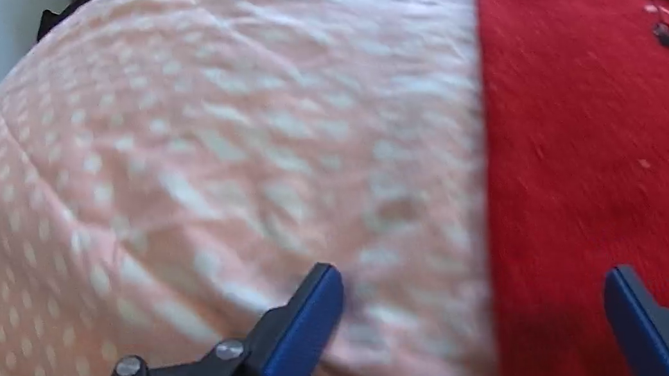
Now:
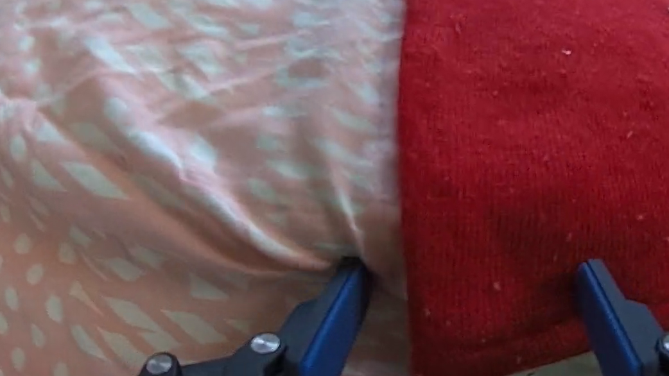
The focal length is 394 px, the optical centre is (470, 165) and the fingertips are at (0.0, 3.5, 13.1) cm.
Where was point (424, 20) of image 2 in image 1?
[507, 147]
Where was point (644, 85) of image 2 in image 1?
out of view
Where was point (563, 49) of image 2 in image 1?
[641, 161]
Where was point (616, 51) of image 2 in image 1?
out of view
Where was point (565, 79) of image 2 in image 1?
[645, 196]
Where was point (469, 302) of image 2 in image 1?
out of view
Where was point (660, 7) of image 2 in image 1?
out of view
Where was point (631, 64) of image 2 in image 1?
out of view
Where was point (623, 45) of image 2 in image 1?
out of view
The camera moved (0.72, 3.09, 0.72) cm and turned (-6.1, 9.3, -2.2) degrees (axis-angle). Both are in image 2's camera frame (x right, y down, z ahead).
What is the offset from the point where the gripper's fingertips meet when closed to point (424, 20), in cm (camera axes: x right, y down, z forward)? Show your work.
Match in image 1: (507, 147)
Lens distortion: too large to triangulate
Depth by eye: about 14.0 cm
Right of the camera: about -1.7 cm
Down from the camera: about -5.5 cm
Offset = (right, down, depth) - fingertips = (-1.7, -5.5, 14.0) - (0.0, 3.5, 13.1) = (-1.7, -9.0, 0.9) cm
Is that point where the fingertips would close? no
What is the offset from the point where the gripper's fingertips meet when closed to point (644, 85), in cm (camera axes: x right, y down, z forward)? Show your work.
Match in image 1: out of view, so can't triangulate
Depth by eye: about 15.3 cm
Right of the camera: about 7.4 cm
Down from the camera: about -3.4 cm
Offset = (right, down, depth) - fingertips = (7.4, -3.4, 15.3) - (0.0, 3.5, 13.1) = (7.4, -6.9, 2.2) cm
Is that point where the fingertips would close? no
